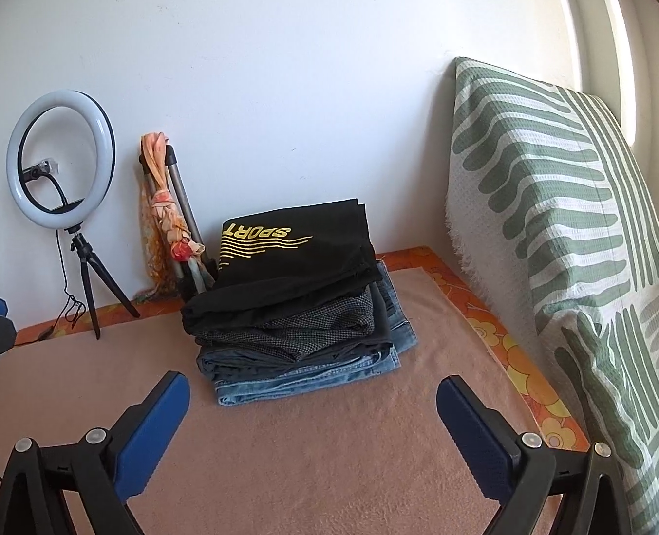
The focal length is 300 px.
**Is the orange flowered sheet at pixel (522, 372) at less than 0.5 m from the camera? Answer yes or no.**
yes

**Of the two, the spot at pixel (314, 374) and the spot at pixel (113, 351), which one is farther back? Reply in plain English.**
That's the spot at pixel (113, 351).

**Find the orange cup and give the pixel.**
I'd need a view that shows the orange cup, and this one doesn't.

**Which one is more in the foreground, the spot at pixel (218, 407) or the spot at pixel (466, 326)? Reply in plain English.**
Closer: the spot at pixel (218, 407)

